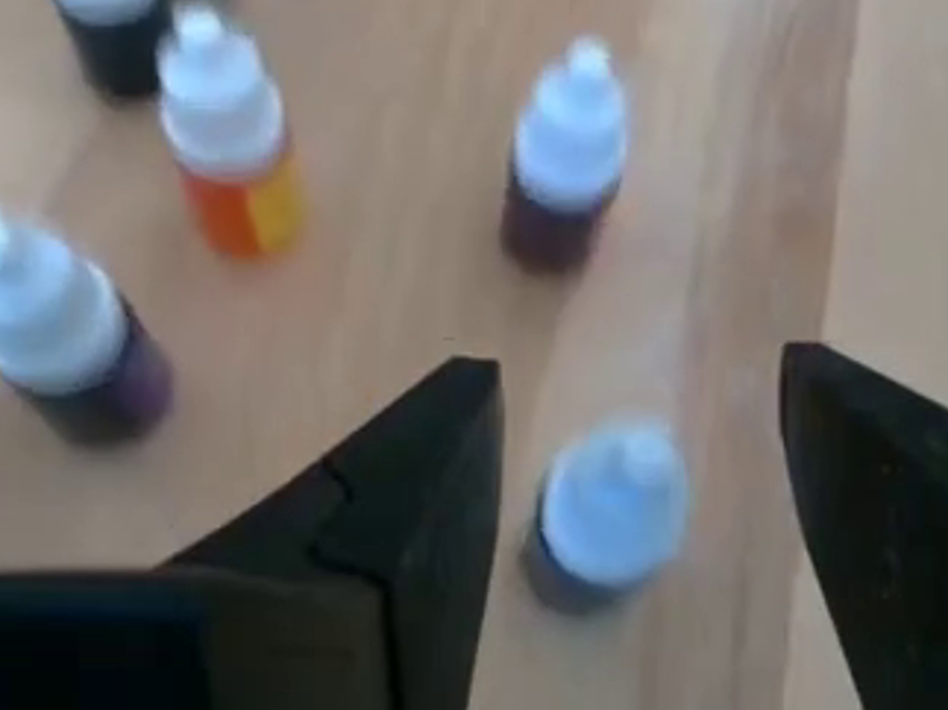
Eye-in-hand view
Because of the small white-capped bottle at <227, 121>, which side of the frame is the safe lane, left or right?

right

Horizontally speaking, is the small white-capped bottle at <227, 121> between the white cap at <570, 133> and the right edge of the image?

no

